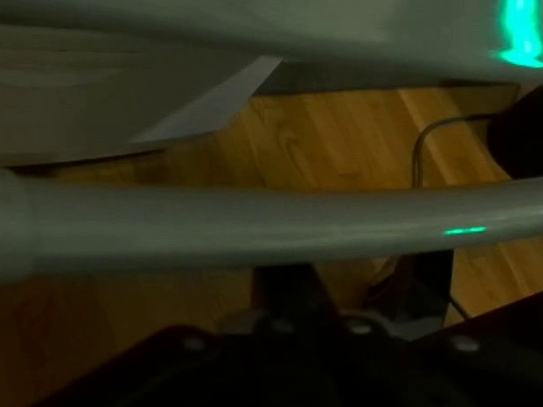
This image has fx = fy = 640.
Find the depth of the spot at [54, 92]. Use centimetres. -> About 58.4cm.
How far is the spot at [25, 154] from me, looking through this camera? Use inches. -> About 26.5in.
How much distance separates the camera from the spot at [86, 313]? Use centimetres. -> About 78.8cm.
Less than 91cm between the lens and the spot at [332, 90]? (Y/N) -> N.
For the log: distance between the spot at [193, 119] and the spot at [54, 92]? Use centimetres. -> About 22.0cm.
